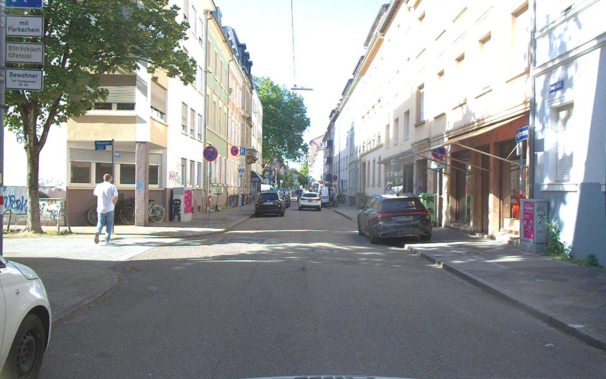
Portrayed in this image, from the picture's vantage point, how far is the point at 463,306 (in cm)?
692

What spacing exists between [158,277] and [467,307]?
5167mm

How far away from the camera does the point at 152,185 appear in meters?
22.0

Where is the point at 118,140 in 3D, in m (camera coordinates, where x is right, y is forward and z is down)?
(-7.18, 19.28, -1.67)

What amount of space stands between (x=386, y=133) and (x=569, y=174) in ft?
75.2

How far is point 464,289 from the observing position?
8188mm

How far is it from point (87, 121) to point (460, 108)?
1399 centimetres

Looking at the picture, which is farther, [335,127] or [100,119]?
[335,127]

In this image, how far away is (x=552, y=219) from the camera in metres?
11.8

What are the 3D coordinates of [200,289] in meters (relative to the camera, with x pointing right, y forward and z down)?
(-1.64, 7.79, 1.50)

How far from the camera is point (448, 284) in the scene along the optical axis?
338 inches

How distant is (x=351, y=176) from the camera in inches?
2158

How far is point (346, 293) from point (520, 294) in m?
2.55

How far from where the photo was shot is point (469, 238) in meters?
15.3

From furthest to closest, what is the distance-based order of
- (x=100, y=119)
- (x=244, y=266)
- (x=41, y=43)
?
1. (x=100, y=119)
2. (x=244, y=266)
3. (x=41, y=43)

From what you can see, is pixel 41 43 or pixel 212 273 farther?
pixel 212 273

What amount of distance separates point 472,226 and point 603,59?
8.18 m

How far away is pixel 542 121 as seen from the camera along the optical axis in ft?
41.4

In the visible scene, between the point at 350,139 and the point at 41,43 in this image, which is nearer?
the point at 41,43

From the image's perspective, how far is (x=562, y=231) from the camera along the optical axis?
37.6ft

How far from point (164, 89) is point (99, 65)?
16.8 ft

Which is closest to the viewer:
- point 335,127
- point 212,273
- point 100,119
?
point 212,273

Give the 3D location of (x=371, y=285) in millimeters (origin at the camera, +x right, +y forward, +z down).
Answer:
(1025, 8200, 1527)
